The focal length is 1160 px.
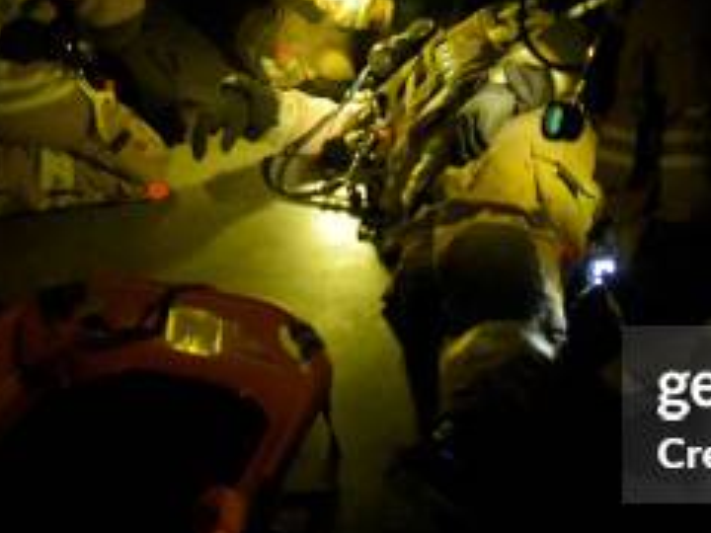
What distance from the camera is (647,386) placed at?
11.7 ft

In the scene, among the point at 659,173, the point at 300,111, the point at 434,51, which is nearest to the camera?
the point at 659,173

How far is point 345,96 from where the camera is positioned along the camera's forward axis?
19.0 feet

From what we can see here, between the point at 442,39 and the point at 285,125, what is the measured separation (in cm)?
122

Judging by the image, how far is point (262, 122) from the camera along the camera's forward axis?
18.9 ft

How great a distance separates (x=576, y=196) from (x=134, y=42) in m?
2.54

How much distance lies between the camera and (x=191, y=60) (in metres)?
5.79

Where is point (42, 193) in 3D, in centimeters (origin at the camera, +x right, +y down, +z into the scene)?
(-137, -33, 526)

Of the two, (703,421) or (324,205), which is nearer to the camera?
(703,421)

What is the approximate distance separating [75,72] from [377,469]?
100 inches

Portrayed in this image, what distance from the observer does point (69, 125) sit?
17.2 feet

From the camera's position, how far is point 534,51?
162 inches

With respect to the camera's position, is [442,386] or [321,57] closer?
[442,386]

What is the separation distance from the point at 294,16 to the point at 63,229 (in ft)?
6.12

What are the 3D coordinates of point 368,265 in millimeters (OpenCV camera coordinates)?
(59, -8, 4844)

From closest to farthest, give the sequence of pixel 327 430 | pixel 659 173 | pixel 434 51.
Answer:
1. pixel 659 173
2. pixel 327 430
3. pixel 434 51

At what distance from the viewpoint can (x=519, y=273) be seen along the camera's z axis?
3571 millimetres

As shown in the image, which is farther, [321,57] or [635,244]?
[321,57]

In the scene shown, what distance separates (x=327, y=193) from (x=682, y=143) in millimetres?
2456

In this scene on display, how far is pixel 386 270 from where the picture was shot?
479cm

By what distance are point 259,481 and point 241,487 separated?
0.06m

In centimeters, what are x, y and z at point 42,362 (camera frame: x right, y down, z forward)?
(-95, 29, 366)

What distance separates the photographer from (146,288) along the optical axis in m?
3.66
